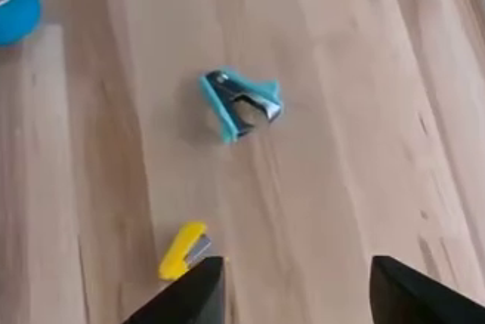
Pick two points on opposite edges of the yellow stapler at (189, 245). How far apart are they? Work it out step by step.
Physical size ≈ 3.9 cm
Edges: (168, 280), (203, 222)
Size in pixels = √((203 - 168)² + (280 - 222)²) = 68 px
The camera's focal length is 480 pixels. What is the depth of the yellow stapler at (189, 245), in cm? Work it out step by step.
Depth = focal length × physical size / size in pixels = 480 × 3.9 / 68 = 27.5 cm
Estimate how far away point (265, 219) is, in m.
0.32
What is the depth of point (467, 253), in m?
0.34
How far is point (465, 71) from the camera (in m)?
0.40
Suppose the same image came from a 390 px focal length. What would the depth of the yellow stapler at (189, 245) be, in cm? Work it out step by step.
Depth = focal length × physical size / size in pixels = 390 × 3.9 / 68 = 22.4 cm
